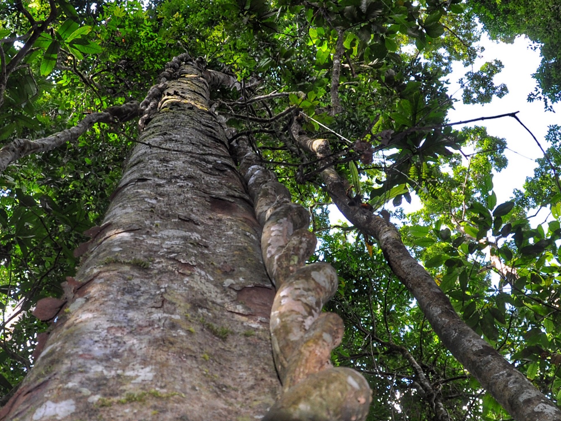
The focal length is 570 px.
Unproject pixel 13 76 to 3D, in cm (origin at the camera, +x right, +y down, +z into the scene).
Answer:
(-139, -69, 300)

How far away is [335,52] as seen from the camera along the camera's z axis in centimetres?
434

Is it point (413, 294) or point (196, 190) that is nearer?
point (196, 190)

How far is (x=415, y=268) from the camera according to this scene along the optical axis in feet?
9.06

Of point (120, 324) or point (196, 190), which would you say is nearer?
point (120, 324)

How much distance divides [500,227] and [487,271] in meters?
1.10

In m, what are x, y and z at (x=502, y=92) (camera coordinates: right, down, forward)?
(5.11, -2.69, 13.56)

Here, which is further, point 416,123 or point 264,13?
point 264,13

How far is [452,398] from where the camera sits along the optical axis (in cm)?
381

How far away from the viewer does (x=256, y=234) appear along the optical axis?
2.00 metres

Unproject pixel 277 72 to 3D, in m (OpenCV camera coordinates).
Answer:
(-0.04, -1.47, 6.23)

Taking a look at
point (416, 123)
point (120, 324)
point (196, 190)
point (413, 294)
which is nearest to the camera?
point (120, 324)

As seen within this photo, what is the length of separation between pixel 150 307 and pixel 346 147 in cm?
202

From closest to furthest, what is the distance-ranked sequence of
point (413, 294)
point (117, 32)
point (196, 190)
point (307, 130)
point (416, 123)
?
point (196, 190) → point (413, 294) → point (416, 123) → point (307, 130) → point (117, 32)

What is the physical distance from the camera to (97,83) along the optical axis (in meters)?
5.25

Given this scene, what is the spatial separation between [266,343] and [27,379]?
53cm

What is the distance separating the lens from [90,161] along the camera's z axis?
4377 millimetres

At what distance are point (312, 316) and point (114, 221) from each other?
90 cm

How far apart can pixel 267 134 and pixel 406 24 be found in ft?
5.76

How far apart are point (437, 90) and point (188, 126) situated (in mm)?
5867

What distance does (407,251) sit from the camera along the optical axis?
291 cm

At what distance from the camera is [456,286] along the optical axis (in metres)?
3.92

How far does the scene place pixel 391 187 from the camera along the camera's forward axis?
3.70 meters
